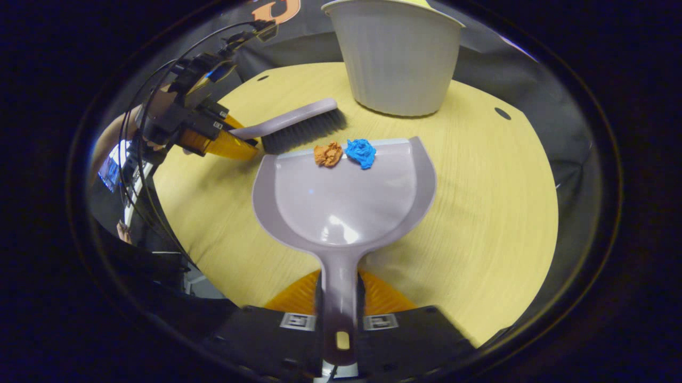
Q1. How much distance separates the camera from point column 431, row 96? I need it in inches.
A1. Its depth is about 8 inches.

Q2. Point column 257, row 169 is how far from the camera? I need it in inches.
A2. Somewhere near 11 inches.

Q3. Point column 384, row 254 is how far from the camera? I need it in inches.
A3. 7 inches from the camera.

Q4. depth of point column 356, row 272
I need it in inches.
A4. It's about 5 inches away.

